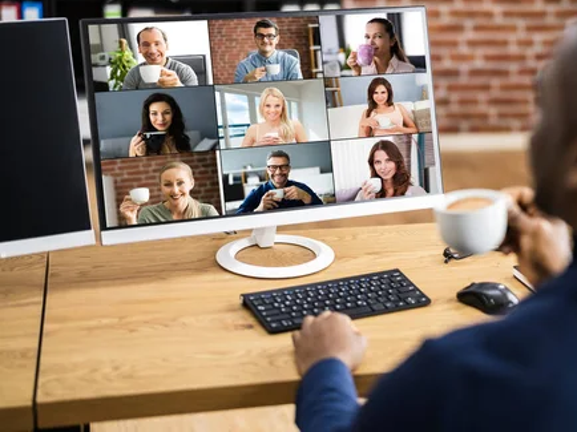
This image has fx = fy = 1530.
Work out how far the white coffee cup @ (472, 219) is from the monitor stand @ (269, 242). A rough figure will do.
Answer:
About 0.4m.
Would a 0.26m slot accommodate the computer monitor @ (262, 124) widthwise?
Answer:
No.
What's the grasp width for the white coffee cup @ (472, 219)? A rough figure will do.
Answer:
Around 0.1m, I'd say.
What's the z-distance of the computer monitor @ (262, 124) from the camera? A rough figure will do.
Answer:
Somewhere near 2.4m.
How far is the white coffee cup @ (472, 219) from me, looking through this camera? A rough figure will do.
Answer:
I'd say 2.3m.
